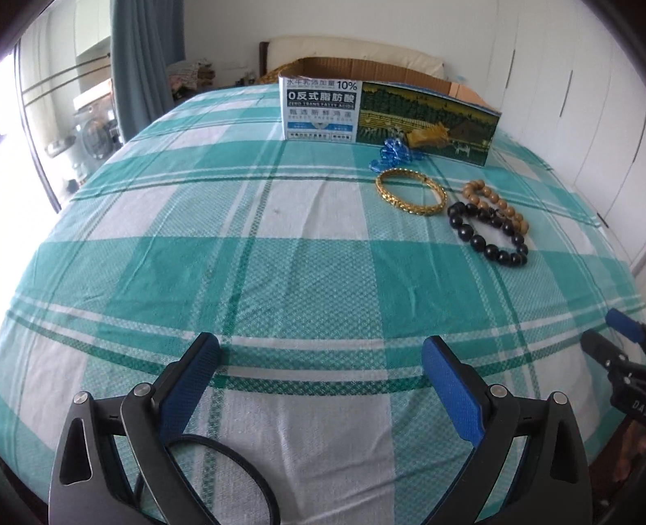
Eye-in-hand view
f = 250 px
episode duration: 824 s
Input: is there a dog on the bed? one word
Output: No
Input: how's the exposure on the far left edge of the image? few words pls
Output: blown out, very bright
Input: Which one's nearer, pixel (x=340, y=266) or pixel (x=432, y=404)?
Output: pixel (x=432, y=404)
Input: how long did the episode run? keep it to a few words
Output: 824 s
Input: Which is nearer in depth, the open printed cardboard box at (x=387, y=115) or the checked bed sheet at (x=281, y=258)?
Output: the checked bed sheet
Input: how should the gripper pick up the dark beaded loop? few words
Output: gently, without stretching it
